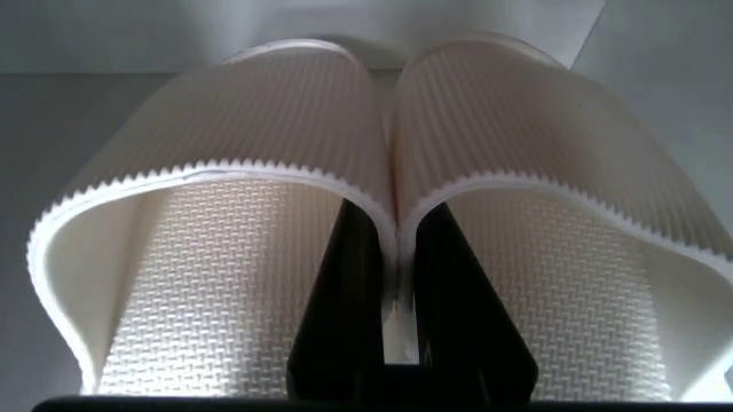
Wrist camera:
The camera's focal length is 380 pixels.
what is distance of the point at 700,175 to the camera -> I'd estimate 211 millimeters.
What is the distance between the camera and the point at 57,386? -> About 171 millimeters from the camera.
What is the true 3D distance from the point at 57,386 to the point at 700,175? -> Around 349 millimeters, point to point.
